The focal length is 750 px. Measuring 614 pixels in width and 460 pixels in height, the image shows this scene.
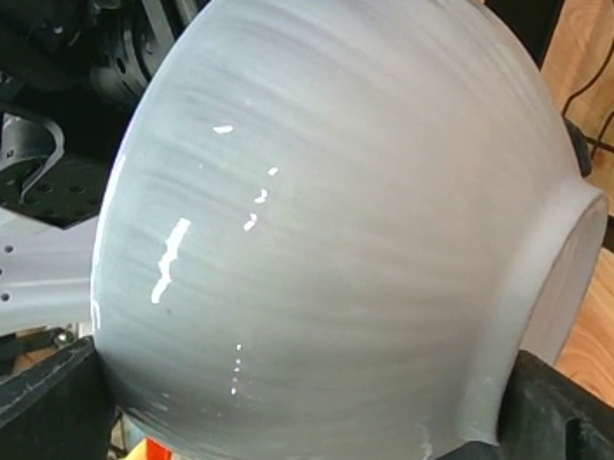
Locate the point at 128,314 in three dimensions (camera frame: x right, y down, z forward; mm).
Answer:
(-30, 15, 128)

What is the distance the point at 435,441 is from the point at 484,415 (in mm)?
11

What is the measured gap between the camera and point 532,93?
136 millimetres

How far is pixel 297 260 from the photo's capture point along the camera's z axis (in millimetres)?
118

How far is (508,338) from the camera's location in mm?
126

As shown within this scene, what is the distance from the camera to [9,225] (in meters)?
0.378

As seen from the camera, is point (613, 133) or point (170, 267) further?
point (613, 133)

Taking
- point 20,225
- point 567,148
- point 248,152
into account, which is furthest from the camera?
point 20,225

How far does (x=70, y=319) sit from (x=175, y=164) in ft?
1.373

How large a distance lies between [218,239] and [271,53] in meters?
0.032

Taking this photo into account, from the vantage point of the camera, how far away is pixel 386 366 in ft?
0.409

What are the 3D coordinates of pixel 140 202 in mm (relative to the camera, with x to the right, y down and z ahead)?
(-27, -4, 124)

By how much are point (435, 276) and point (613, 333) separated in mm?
319

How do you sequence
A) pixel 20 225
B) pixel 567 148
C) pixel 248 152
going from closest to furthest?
1. pixel 248 152
2. pixel 567 148
3. pixel 20 225

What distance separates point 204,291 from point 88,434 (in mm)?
34

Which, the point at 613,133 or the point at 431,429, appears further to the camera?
the point at 613,133

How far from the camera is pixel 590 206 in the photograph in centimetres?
13.2

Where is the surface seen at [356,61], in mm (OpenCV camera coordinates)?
(8, -27, 124)

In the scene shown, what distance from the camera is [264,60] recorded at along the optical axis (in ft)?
0.408

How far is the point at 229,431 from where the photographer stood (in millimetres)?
131

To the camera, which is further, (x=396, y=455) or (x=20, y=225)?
(x=20, y=225)

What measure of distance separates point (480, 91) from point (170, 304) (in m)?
0.064

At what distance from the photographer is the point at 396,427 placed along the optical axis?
0.432ft
